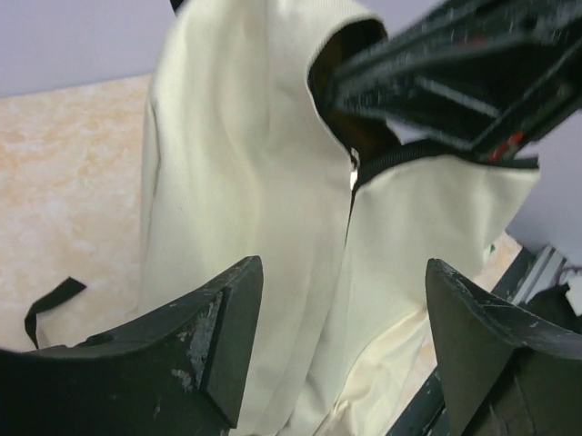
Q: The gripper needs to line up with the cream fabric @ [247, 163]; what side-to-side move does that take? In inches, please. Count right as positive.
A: -1.8
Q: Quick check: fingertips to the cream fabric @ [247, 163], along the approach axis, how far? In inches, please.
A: 2.5
